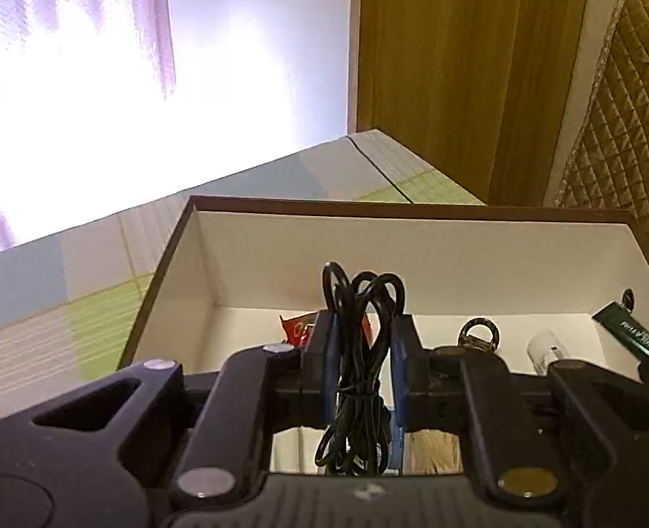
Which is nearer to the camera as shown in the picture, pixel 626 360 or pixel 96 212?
pixel 626 360

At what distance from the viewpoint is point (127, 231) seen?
1.803 ft

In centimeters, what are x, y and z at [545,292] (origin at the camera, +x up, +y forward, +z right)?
(-2.7, 43.4, 18.3)

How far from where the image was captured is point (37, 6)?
1.06 metres

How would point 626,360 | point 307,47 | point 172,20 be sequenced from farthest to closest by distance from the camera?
1. point 172,20
2. point 307,47
3. point 626,360

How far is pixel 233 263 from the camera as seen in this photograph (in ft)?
1.43

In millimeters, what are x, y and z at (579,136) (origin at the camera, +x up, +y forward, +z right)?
(213, 860, 441)

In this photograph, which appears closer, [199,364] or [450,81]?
[199,364]

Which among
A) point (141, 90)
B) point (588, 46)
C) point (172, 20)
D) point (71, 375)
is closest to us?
point (71, 375)

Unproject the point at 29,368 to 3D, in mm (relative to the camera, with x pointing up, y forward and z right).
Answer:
(-95, 415, -251)

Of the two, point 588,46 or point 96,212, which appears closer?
point 588,46

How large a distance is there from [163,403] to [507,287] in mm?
386

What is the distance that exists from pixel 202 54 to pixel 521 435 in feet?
3.89

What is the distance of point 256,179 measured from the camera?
0.62 metres

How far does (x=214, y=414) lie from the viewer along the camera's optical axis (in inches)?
3.18

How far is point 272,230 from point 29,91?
3.648 feet

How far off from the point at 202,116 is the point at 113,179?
351 mm

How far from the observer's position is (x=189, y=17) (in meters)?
1.11

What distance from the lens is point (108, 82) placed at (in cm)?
127.9

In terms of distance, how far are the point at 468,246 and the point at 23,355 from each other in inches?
15.04

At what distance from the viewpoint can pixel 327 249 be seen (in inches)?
16.44

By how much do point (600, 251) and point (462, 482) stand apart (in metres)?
0.39

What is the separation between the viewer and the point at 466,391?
9.1cm
